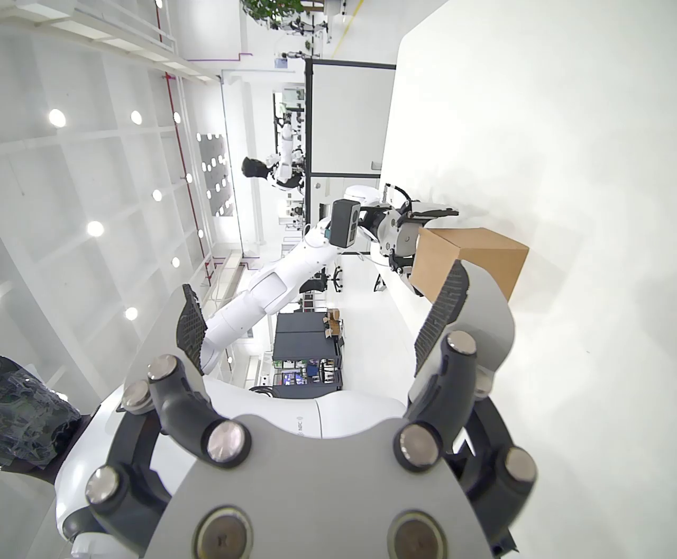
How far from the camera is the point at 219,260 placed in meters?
7.256

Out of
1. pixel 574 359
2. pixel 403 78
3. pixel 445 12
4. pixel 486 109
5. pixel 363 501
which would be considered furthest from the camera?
pixel 403 78

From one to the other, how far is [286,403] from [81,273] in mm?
4878

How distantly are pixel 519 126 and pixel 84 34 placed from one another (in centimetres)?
582.4

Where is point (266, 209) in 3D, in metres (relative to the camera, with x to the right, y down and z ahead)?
(-1.596, -1.556, 6.646)

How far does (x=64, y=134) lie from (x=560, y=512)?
18.545 feet

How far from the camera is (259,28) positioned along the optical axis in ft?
16.752

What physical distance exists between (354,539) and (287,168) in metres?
1.990

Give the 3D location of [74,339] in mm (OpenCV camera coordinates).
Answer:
(-3714, 1027, 3567)

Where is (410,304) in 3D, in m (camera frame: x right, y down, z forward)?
(0.181, 0.076, 0.552)

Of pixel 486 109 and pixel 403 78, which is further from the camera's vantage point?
pixel 403 78

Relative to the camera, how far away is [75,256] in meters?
3.659

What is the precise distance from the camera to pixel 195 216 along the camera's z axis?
673.1 cm

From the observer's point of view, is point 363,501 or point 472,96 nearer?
point 363,501

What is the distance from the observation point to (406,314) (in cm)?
56.7

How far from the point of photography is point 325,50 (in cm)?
444.9

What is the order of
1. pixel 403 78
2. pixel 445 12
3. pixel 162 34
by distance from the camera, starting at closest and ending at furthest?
pixel 445 12, pixel 403 78, pixel 162 34

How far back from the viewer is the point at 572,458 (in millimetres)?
198

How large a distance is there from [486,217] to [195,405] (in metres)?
0.368

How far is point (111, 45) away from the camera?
3866 millimetres

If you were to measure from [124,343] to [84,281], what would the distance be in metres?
1.285

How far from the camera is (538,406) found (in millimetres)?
239

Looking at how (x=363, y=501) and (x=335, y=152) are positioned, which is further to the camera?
(x=335, y=152)
